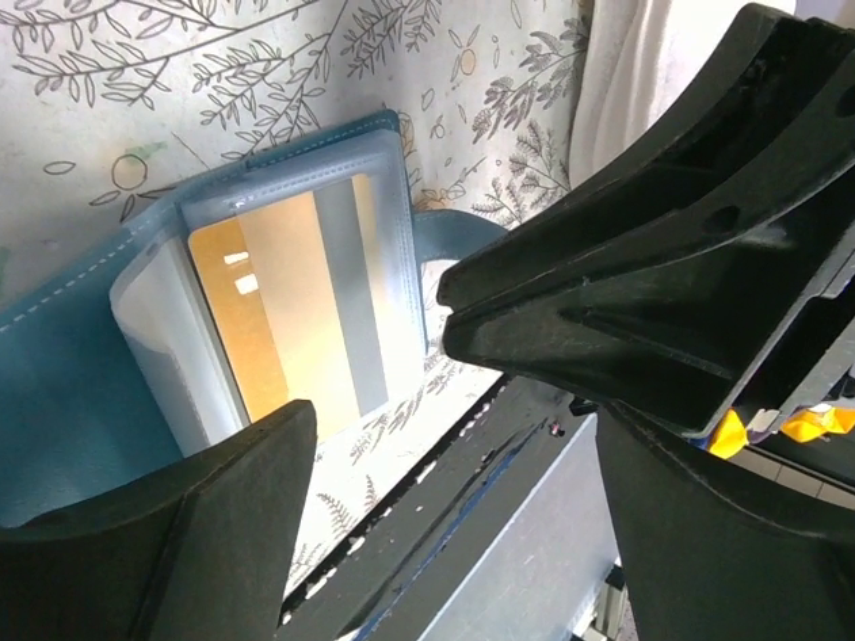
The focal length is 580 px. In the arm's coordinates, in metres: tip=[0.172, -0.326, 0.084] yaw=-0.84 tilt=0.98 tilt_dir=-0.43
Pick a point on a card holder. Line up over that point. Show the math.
Card holder: pixel (30, 427)
Going straight down, the gripper lands at: (309, 336)
Offset right in the picture ≈ -0.070 m
Offset up in the picture ≈ 0.005 m, after correcting for the viewing angle (in raw pixels, the point is below the landing spot)
Picture right, in the arm's axes = (cos(yaw), sin(yaw)) = (cos(-0.84), sin(-0.84)) = (0.667, -0.745)
Picture up, in the arm's axes = (-sin(yaw), cos(yaw)) = (0.745, 0.667)
Move = offset right * picture right + offset up * picture up = -0.070 * (0.667, -0.745) + 0.005 * (0.745, 0.667) = (-0.043, 0.055) m
New position = tip + move = (0.172, -0.326) + (-0.043, 0.055) = (0.129, -0.271) m
Length of the move = sqrt((-0.043)^2 + 0.055^2) = 0.070 m
Lined up before moving (within 0.02 m)? 0.070 >= 0.02, so no
